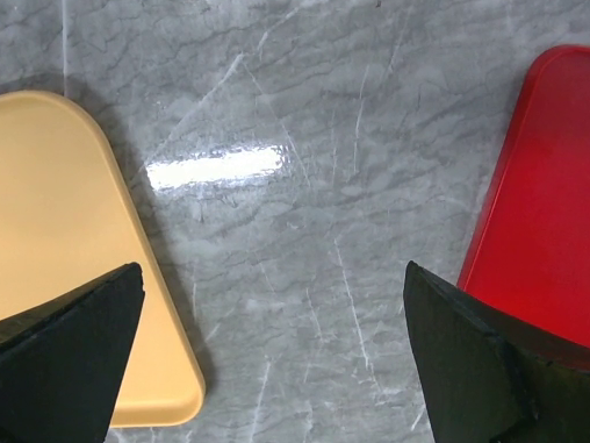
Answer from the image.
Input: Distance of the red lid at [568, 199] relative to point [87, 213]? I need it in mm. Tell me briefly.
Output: Approximately 242 mm.
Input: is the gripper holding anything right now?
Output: No, the jaws are open with nothing between them.
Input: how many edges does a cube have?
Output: A cube has 12 edges.
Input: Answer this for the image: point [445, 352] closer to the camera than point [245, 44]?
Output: yep
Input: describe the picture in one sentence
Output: Two dark gripper jaws are open above a shiny grey marble-look surface, with a yellow-orange tray-like object on the left and a red one on the right.
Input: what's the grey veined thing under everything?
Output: a glossy marble-look surface
